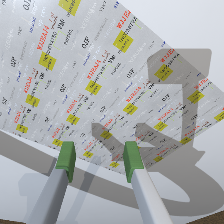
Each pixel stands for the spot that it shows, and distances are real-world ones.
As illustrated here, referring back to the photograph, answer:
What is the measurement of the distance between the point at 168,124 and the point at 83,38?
15.7 centimetres

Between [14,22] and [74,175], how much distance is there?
26.1 centimetres

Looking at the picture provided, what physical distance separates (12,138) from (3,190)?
7.98 inches

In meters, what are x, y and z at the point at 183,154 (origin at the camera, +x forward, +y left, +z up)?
(0.236, -0.122, -0.073)

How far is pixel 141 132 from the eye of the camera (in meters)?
0.199

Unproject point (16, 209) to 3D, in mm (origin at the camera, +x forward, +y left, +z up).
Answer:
(344, 281, -284)

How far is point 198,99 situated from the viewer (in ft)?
0.566

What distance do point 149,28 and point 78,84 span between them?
89 millimetres

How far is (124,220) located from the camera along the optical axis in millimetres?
428

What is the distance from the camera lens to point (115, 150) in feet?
0.717

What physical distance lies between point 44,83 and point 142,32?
116 mm

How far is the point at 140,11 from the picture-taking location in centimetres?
11.4

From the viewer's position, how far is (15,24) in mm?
108

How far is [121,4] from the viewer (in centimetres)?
11.0

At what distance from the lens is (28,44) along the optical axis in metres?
0.118

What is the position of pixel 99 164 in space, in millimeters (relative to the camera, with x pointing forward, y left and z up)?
(240, 26, -100)

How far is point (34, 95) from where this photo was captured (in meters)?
0.149
